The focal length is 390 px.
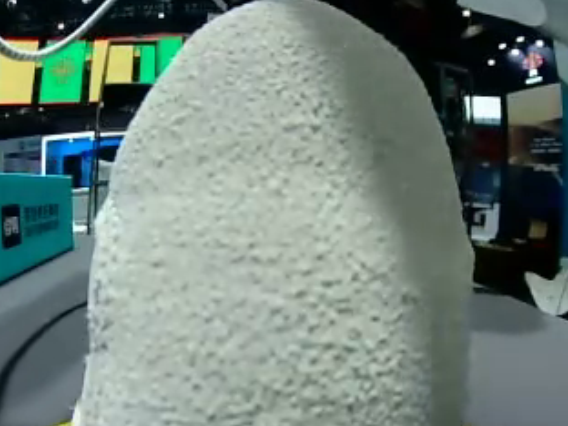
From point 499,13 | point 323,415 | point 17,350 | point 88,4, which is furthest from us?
point 88,4

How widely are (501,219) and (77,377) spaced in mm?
4534

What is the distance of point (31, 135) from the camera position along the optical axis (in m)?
4.395

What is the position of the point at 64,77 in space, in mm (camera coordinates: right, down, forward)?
(-2917, -1976, 4429)

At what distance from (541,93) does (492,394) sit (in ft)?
14.371

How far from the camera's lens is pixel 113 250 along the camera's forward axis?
2.17 inches

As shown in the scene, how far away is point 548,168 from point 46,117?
603.8 centimetres

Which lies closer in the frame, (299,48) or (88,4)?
(299,48)

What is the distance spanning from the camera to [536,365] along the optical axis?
0.692 ft

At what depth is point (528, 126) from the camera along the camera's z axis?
11.578 ft

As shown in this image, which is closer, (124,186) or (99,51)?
(124,186)

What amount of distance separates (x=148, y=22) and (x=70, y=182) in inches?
197.32

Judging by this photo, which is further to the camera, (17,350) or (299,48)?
(17,350)

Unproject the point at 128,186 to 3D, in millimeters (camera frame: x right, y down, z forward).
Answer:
(-24, -5, 57)

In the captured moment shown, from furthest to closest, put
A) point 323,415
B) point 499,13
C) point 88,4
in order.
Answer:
point 88,4, point 499,13, point 323,415

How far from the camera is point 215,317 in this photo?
0.047m

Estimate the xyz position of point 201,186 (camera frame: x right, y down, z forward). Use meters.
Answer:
(-0.012, -0.004, 0.055)

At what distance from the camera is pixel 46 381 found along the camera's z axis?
17.4cm

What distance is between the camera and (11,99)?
14.037 ft

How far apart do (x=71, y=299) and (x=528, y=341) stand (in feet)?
1.398

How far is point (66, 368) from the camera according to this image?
195 millimetres

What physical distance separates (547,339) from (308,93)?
321 millimetres

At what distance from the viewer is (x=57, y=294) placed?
354 millimetres
